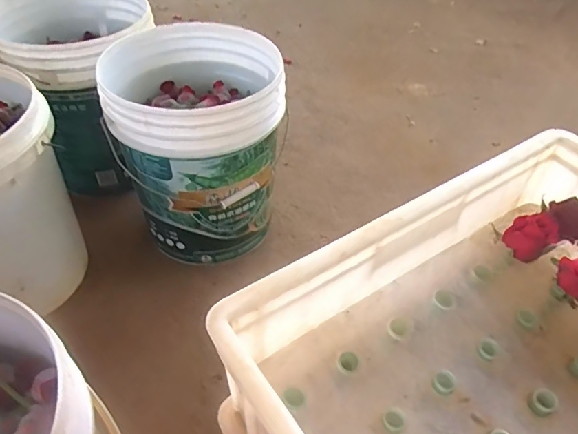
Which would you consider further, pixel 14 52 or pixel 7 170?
pixel 14 52

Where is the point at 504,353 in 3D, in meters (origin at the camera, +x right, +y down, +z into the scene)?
(0.191, 0.121, 0.427)

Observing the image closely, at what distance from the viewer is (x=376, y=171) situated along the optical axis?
1.167 m

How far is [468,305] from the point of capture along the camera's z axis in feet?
1.492

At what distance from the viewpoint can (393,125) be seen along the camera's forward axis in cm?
136.4

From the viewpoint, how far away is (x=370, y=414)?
381mm

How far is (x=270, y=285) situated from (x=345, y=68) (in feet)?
4.733

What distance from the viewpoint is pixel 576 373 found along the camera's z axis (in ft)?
1.371

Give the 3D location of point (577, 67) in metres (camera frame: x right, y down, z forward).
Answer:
(0.982, -0.507, 1.642)

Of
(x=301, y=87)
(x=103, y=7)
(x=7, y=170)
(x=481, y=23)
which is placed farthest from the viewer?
(x=481, y=23)

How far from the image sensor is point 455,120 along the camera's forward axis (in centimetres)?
137.0

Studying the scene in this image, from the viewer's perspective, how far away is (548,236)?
1.520 feet

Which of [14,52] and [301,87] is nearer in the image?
[14,52]

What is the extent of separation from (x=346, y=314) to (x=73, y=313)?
2.272 feet

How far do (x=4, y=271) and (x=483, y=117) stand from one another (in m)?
1.239

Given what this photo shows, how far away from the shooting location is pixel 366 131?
53.00 inches

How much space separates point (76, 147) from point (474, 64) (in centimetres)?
131.1

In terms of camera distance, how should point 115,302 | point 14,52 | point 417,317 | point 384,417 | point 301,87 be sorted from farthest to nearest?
point 301,87
point 115,302
point 14,52
point 417,317
point 384,417

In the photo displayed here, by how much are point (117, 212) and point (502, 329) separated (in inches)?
34.16

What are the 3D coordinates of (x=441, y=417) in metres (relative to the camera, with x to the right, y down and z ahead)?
(0.122, 0.160, 0.386)

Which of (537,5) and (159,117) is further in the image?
(537,5)

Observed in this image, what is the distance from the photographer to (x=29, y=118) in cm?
70.2

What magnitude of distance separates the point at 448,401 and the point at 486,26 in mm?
1895
